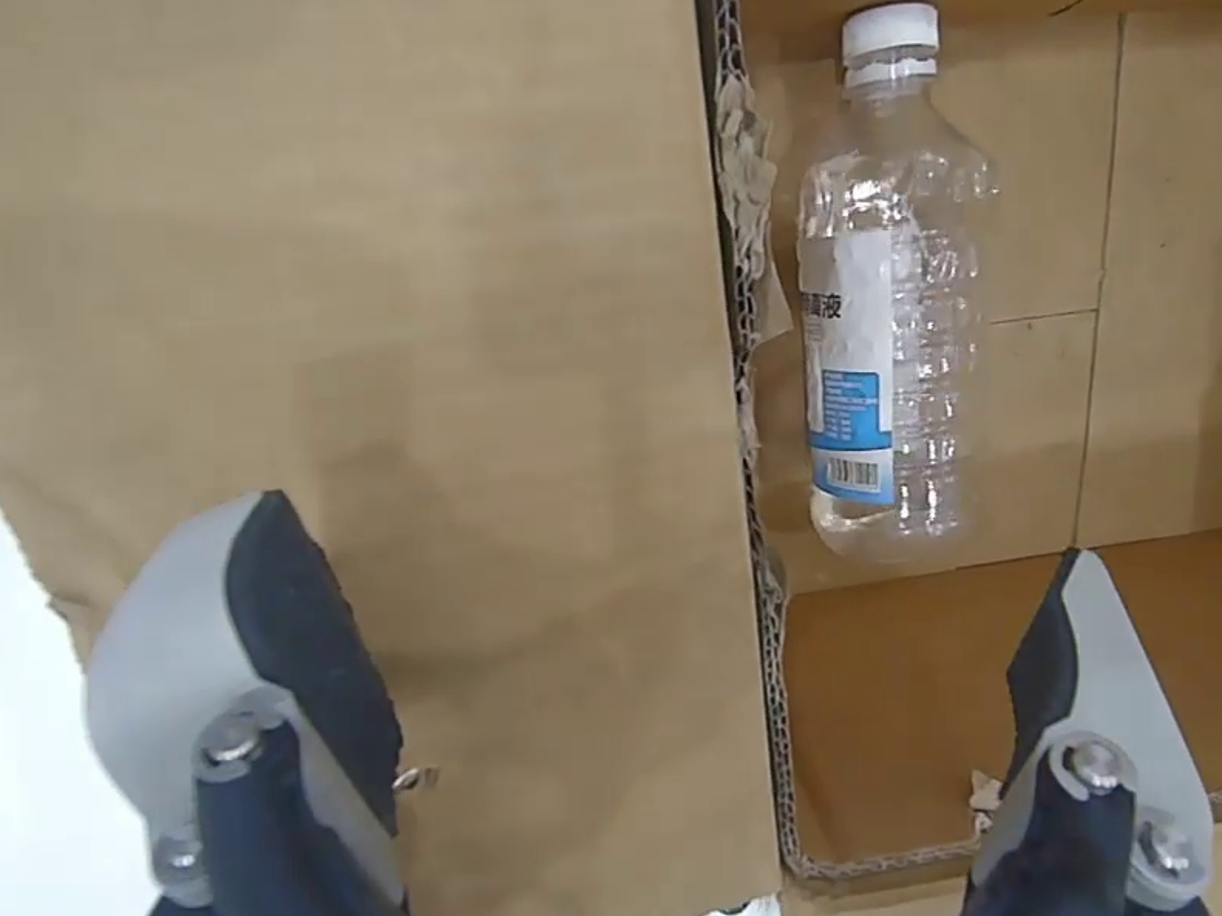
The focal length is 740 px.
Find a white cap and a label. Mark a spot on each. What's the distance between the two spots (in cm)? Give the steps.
White cap: pixel (876, 28), depth ~ 22.7 cm
Label: pixel (850, 272), depth ~ 24.4 cm
Offset in the image plane ~ 7.3 cm
Depth offset = 24.4 - 22.7 = 1.7 cm
Distance = sqrt(offset in the image plane**2 + depth offset**2) = sqrt(7.3**2 + 1.7**2) = 7.5 cm
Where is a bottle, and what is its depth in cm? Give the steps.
Pixel: (898, 192)
Edges: (800, 273), (977, 288)
Size in the image = sqrt((977 - 800)**2 + (288 - 273)**2) = 178 px
True size ~ 5.9 cm
Depth = focal length * true size / size in the image = 740 * 5.9 / 178 = 24.5 cm
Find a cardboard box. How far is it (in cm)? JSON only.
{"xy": [286, 147], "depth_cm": 11.6}
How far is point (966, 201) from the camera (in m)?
0.237
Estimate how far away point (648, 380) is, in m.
0.139
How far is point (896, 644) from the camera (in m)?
0.289
